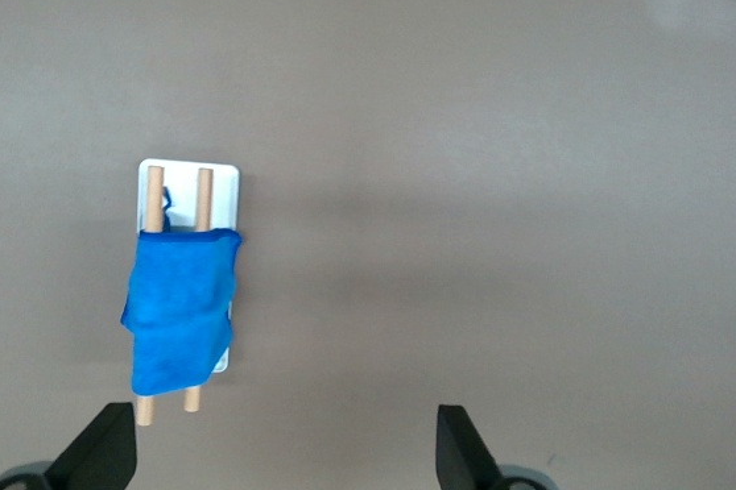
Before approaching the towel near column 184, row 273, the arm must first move 4.4 in left and 0.3 in up.
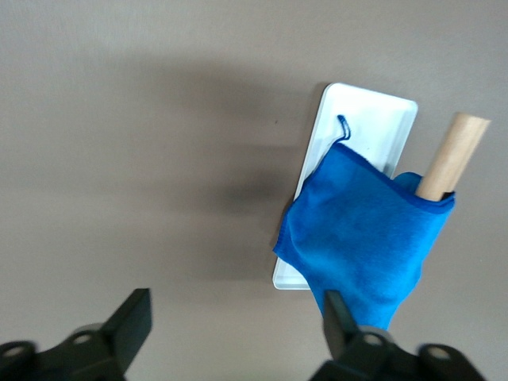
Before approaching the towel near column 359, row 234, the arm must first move 3.7 in right and 0.8 in up.
